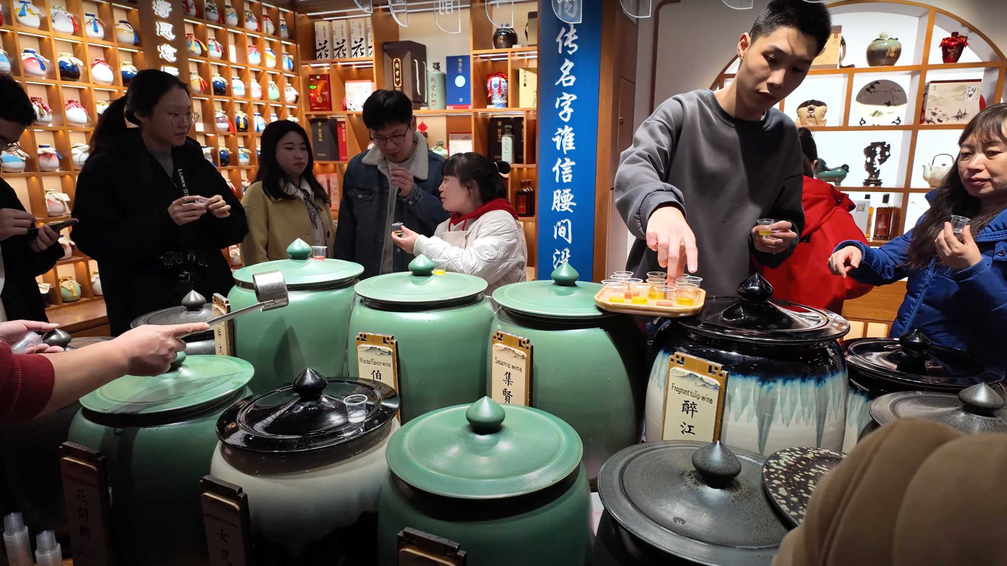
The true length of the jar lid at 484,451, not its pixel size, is 40 centimetres.
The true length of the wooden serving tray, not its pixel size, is 28 centimetres.
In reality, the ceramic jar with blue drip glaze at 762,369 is 46 centimetres wide.
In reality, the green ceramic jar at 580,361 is 44 centimetres wide.
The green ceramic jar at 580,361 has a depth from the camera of 176 centimetres.
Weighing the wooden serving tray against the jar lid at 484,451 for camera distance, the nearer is the jar lid.
